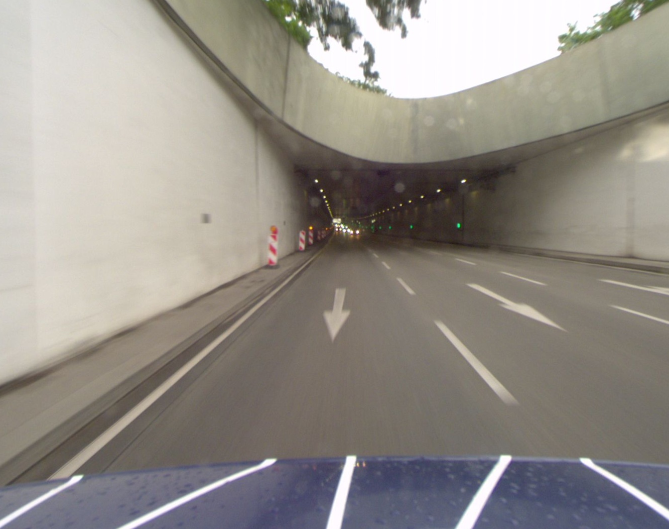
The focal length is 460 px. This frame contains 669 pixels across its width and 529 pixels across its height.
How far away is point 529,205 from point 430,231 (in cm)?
2715

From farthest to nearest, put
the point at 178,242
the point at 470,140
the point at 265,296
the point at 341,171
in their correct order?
1. the point at 341,171
2. the point at 470,140
3. the point at 265,296
4. the point at 178,242

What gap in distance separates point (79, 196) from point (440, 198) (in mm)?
43035

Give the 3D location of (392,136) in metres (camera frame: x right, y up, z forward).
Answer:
(3.23, 7.05, 24.74)

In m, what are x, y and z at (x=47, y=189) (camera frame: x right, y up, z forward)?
(-2.95, 0.78, 4.78)

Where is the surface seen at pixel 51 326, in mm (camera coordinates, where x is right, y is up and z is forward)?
(-2916, -626, 4914)

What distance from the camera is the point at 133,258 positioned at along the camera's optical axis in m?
6.61

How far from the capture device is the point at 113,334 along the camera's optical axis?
20.2ft

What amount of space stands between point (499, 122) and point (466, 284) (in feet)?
38.8

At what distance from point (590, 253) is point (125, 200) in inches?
707

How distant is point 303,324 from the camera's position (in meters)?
7.90

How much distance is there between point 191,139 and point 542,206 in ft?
62.7

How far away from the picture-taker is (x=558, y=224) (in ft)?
68.8

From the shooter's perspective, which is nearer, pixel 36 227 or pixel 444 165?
pixel 36 227

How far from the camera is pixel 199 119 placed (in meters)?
9.51

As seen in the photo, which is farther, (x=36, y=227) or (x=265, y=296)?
(x=265, y=296)

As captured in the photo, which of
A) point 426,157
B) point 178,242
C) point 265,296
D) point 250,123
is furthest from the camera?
point 426,157

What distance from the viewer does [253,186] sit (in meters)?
14.7

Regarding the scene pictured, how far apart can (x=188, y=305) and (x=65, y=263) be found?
3.81 metres

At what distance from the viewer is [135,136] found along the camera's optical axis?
6.67 m

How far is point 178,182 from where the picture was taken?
8374 mm

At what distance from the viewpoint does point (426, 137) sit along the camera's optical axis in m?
24.8

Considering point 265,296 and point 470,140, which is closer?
point 265,296
